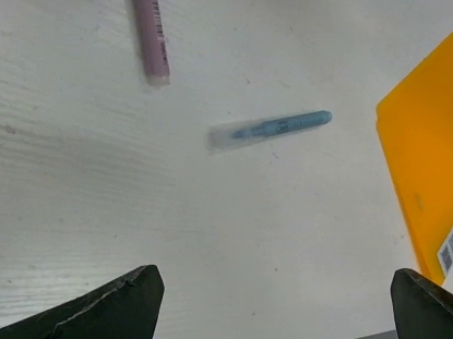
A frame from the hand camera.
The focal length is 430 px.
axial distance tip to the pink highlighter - 0.157 metres.
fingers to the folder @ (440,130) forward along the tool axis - 0.346 metres.
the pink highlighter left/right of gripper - Left.
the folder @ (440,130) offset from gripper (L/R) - Right by 0.189 metres.
